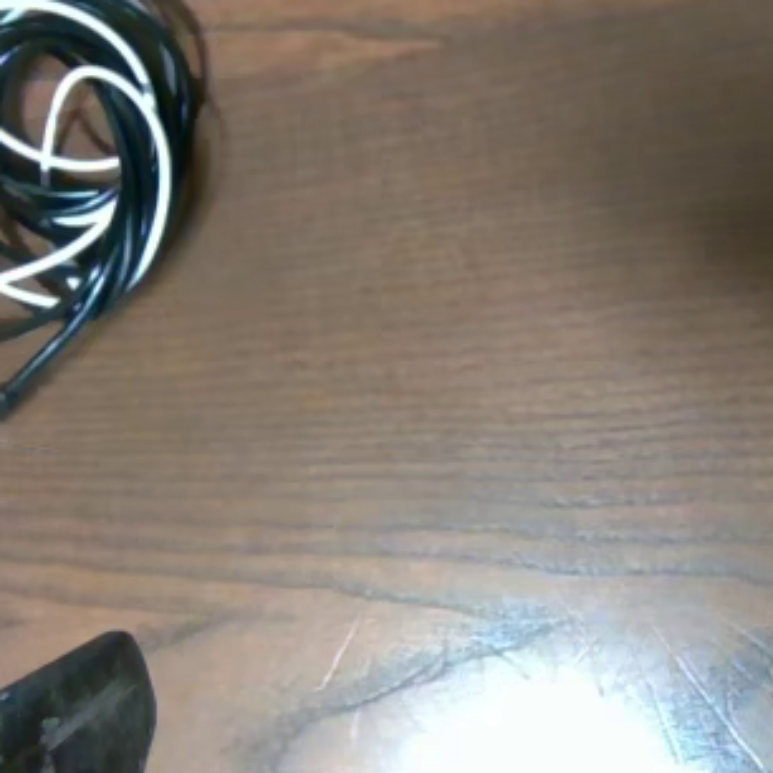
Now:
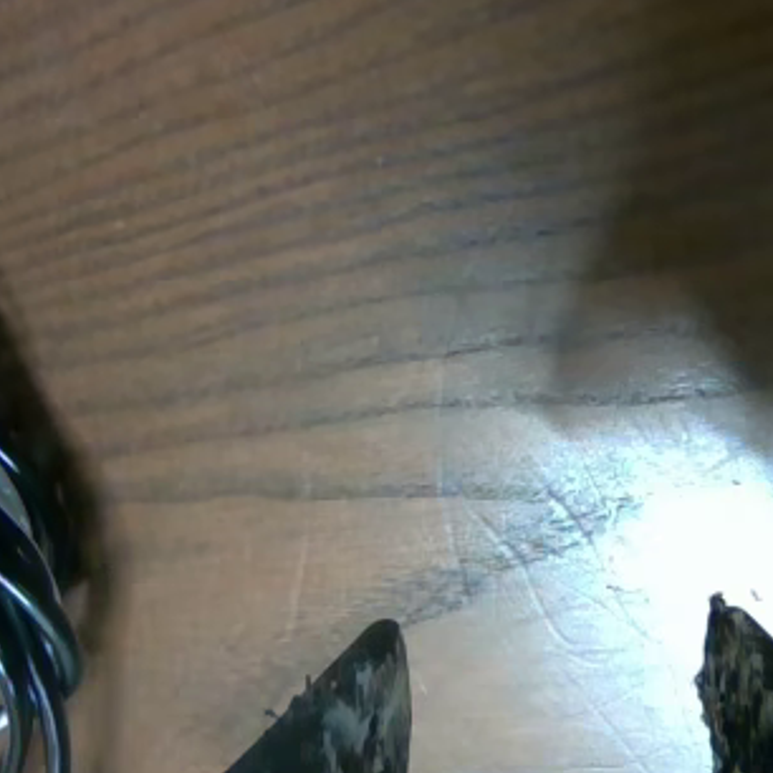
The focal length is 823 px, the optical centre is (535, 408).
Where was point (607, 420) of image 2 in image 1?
[543, 578]
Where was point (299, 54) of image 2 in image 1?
[438, 375]
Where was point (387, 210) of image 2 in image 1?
[459, 453]
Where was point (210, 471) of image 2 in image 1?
[315, 569]
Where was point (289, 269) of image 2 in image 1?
[400, 469]
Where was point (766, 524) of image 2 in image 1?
[612, 648]
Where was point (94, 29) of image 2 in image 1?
[342, 339]
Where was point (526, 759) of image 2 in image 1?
out of view
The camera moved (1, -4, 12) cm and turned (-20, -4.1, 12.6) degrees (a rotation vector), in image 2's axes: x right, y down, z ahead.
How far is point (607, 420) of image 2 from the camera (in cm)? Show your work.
Same point in image 1: (543, 578)
Lens distortion: small
With the camera's turn undone = (543, 578) rotated by (20, 4.1, -12.6) degrees = (607, 277)
Parallax in y = 277 - 420 = -143 px
Pixels from centre = 277 - 408 = -131 px
Depth = (focal length × move down - pixels from centre × move ahead) / parallax = (823 × (-4) - (-131) × 12) / (-143) = (-3292 - (-1572)) / (-143) = -1720 / (-143) = 12.0 cm
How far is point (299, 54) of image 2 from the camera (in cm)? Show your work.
Same point in image 1: (438, 375)
Lens distortion: small
With the camera's turn undone = (438, 375) rotated by (20, 4.1, -12.6) degrees = (454, 92)
Parallax in x = 454 - 299 = 155 px
Pixels from centre = 454 - 535 = -81 px
Depth = (focal length × move right - pixels from centre × move ahead) / parallax = (823 × 1 - (-81) × 12) / 155 = (823 - (-972)) / 155 = 1795 / 155 = 11.6 cm
